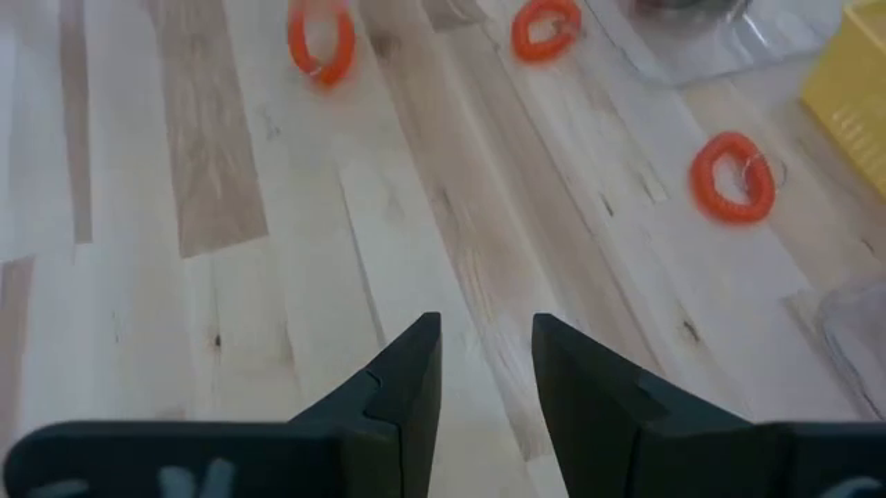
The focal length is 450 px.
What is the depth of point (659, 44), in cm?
30.1
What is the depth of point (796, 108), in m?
0.28
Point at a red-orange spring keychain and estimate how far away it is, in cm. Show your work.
Location: (730, 143)
Opposite edges: (701, 149), (766, 213)
Apparent span = √((766 - 701)² + (213 - 149)²) = 91 px
True span ≈ 5.0 cm
Depth = focal length · true span / apparent span = 450 · 5.0 / 91 = 24.7 cm
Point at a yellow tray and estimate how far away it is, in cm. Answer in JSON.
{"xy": [845, 90], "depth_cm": 25.0}
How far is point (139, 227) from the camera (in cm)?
24.1
